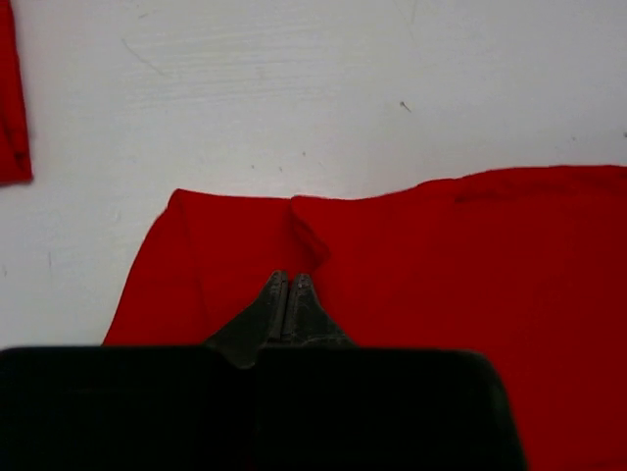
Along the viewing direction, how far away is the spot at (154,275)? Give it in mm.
234 millimetres
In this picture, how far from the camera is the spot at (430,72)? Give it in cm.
29.9 centimetres
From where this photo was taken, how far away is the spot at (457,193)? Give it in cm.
27.8 centimetres
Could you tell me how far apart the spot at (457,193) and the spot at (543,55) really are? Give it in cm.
16.0 centimetres
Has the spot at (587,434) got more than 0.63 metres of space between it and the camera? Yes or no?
No
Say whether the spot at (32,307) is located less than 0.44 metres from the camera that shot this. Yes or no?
Yes
